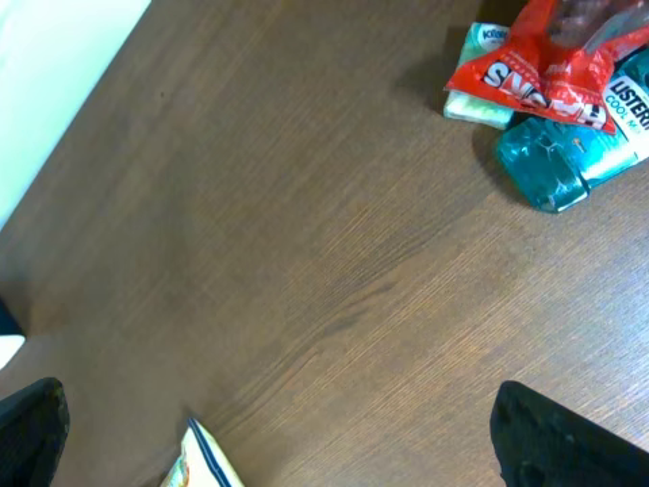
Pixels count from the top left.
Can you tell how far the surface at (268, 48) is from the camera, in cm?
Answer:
45.7 cm or so.
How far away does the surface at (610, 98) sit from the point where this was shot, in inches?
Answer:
It's 13.7 in away.
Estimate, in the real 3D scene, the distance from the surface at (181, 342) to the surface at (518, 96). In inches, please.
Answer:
That's roughly 16.1 in.
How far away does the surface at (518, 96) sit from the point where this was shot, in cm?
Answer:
34.5 cm, roughly.
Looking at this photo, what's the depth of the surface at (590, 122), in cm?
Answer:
The camera is 33.7 cm from the surface at (590, 122).
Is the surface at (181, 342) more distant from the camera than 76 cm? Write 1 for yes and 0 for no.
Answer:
0
